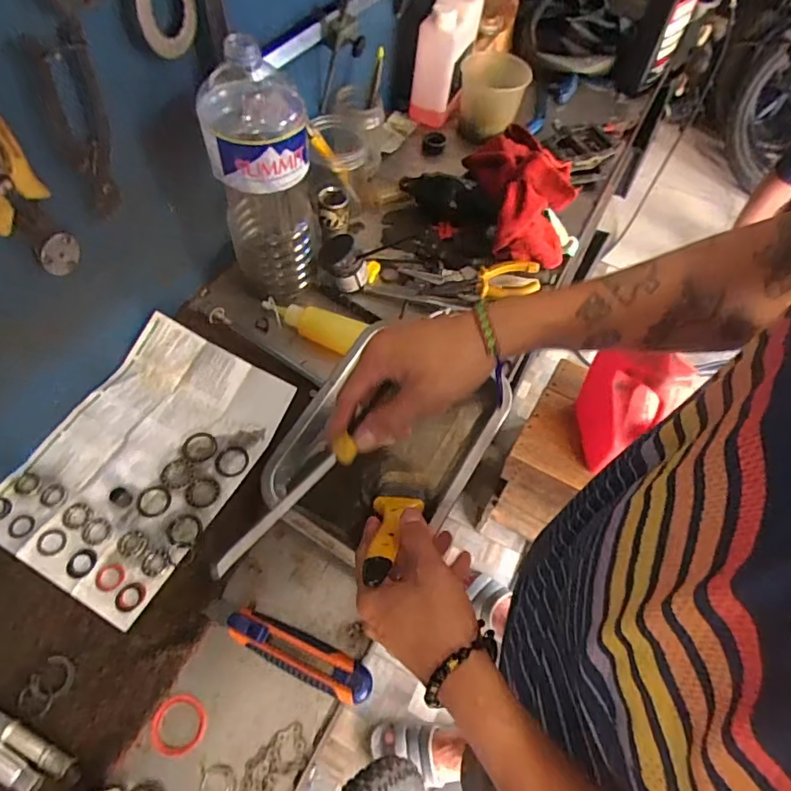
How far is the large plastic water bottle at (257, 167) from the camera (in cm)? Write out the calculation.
Opposite edges: (230, 33), (296, 295)
True span across the line of sight: about 30.4 cm
Span in pixels = sqrt((296 - 230)^2 + (295 - 33)^2) = 270 px
Focal length: about 510 px
Depth = focal length * true span / span in pixels = 510 * 30.4 / 270 = 57.4 cm
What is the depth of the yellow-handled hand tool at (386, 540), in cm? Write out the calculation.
Opposite edges: (392, 471), (376, 586)
True span across the line of sight: about 10.8 cm
Span in pixels = sqrt((392 - 376)^2 + (586 - 471)^2) = 116 px
Depth = focal length * true span / span in pixels = 510 * 10.8 / 116 = 47.5 cm
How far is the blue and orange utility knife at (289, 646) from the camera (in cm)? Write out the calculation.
Opposite edges: (211, 606), (371, 693)
True span across the line of sight: about 16.6 cm
Span in pixels = sqrt((371 - 211)^2 + (693 - 606)^2) = 182 px
Depth = focal length * true span / span in pixels = 510 * 16.6 / 182 = 46.5 cm
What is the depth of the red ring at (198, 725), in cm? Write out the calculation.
Opposite edges: (178, 694), (178, 757)
True span across the line of sight: about 5.5 cm
Span in pixels = 757 - 694 = 63 px
Depth = focal length * true span / span in pixels = 510 * 5.5 / 63 = 44.5 cm
